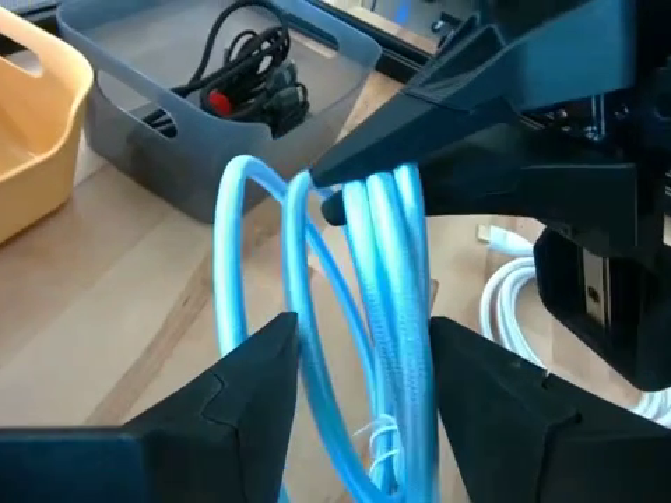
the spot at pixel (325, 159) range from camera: 12.6 cm
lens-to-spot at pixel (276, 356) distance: 8.1 cm
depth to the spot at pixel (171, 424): 5.7 cm
